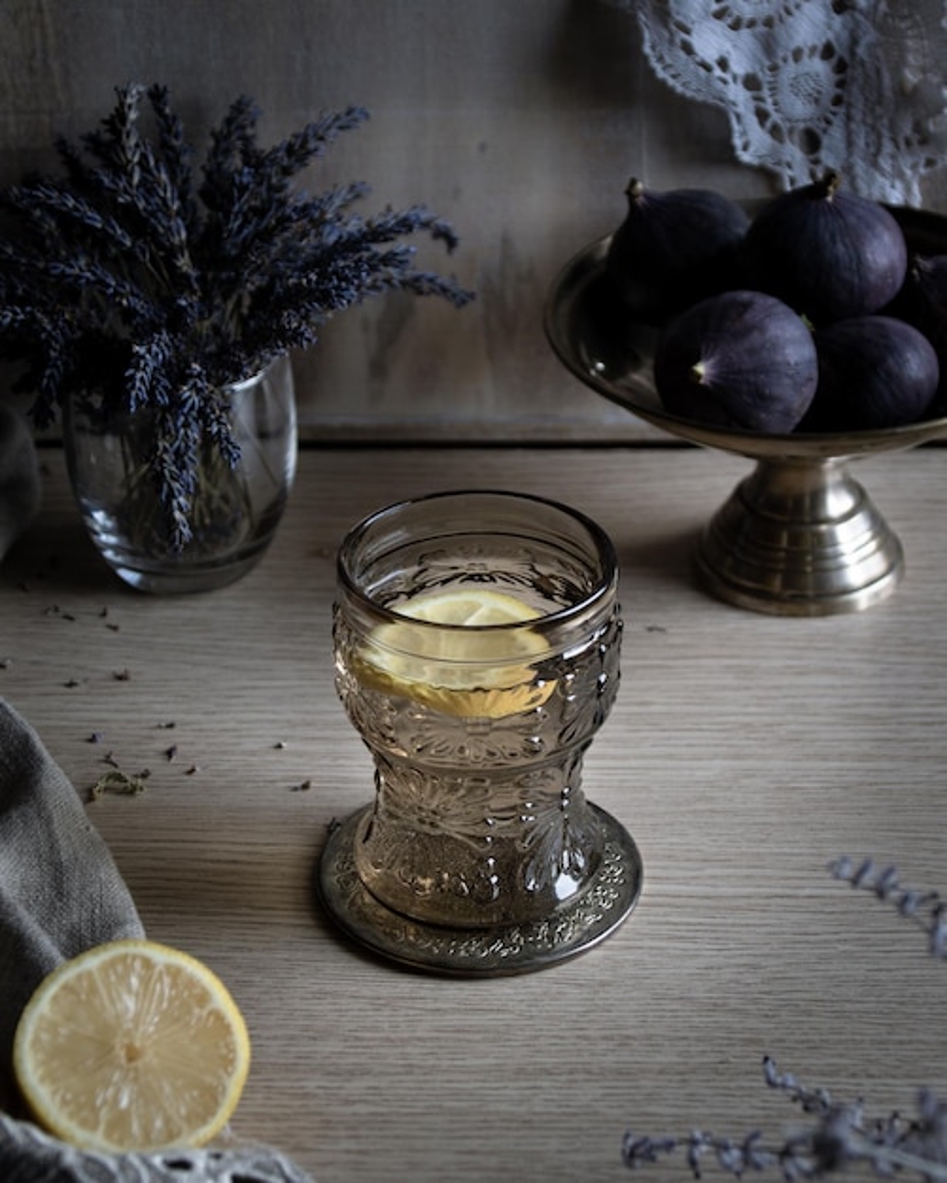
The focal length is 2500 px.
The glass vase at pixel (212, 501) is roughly eight centimetres across.
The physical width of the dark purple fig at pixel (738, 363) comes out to five centimetres.
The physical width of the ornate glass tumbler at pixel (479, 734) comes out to seven centimetres.
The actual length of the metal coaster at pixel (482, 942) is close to nine centimetres.
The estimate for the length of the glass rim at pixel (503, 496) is eight centimetres.
